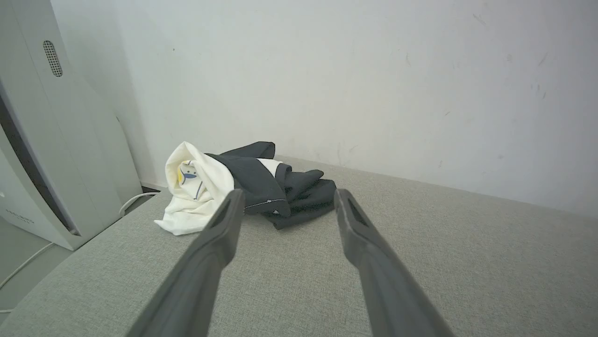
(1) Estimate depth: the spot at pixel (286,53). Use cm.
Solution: 60.0 centimetres.
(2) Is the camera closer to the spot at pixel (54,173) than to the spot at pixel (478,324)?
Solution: Nope.
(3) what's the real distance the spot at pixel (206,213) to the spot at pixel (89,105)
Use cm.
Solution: 73.3 centimetres.
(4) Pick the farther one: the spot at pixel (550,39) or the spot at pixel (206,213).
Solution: The spot at pixel (550,39).
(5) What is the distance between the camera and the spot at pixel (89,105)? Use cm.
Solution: 71.8 centimetres.
